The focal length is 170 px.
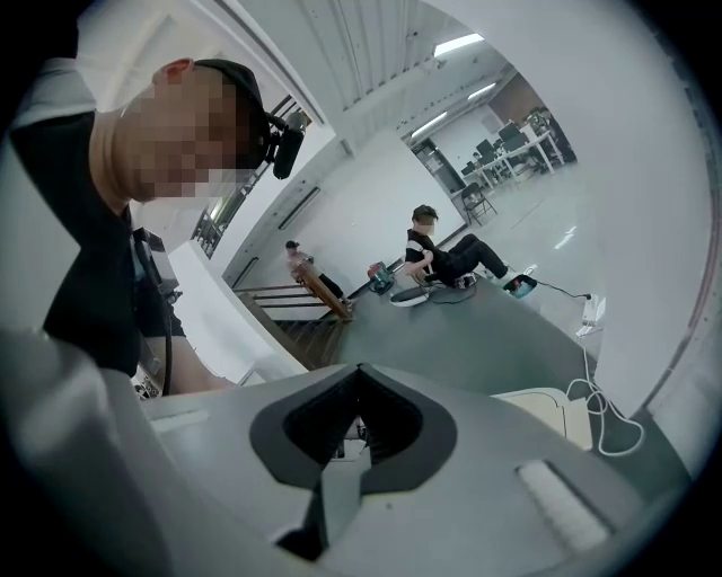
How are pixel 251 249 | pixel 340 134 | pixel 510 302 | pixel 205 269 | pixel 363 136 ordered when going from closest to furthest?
pixel 510 302 → pixel 205 269 → pixel 340 134 → pixel 363 136 → pixel 251 249

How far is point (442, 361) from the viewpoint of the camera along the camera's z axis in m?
1.00

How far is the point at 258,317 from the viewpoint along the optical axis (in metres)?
1.57

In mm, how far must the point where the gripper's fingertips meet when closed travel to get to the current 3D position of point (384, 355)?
1574

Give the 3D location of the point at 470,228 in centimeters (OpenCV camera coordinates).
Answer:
(228.5, -117.4, 311.6)

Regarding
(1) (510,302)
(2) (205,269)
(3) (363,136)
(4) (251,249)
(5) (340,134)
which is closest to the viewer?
(1) (510,302)

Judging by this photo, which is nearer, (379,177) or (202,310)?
(202,310)

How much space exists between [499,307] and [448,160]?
6.08 m

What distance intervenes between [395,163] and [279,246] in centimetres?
324.9

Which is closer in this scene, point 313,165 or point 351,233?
point 313,165

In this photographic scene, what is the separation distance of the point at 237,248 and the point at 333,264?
2.08m

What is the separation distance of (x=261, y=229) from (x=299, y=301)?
5.735ft

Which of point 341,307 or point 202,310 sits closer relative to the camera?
point 202,310

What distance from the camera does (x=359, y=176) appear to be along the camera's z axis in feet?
10.76

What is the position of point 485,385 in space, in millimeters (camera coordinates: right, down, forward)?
(598, 490, 644)

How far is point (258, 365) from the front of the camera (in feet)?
5.05

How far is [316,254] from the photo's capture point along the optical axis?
3.90 m

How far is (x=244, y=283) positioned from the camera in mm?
4280

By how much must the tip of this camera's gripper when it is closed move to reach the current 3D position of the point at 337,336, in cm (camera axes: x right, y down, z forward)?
(-37.6, 79.7, 260.0)

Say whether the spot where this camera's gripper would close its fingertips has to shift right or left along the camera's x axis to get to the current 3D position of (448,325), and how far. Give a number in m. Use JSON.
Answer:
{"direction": "right", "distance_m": 0.689}

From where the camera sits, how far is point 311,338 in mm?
2610

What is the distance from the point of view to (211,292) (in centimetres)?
132.3

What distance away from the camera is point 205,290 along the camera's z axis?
4.285 feet

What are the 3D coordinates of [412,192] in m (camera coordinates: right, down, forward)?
(1.069, -1.940, 3.256)

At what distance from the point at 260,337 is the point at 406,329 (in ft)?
4.67

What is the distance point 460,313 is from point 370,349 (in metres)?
1.00

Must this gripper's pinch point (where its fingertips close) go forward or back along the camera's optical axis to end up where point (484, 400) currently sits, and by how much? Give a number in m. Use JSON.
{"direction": "back", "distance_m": 0.048}
